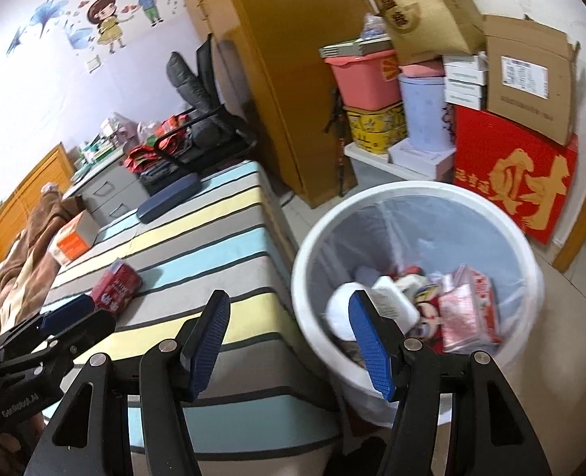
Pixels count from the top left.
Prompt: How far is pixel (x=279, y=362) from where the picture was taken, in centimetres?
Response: Depth: 18.8 centimetres.

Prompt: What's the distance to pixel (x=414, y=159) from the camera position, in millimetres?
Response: 705 millimetres or so.

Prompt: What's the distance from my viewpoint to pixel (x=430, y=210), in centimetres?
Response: Roughly 27.7 centimetres from the viewpoint.

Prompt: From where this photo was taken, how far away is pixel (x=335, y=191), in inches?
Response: 44.1 inches, roughly.

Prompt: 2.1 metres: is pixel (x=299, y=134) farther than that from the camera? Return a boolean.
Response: false

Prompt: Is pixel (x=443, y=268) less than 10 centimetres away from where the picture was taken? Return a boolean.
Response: false

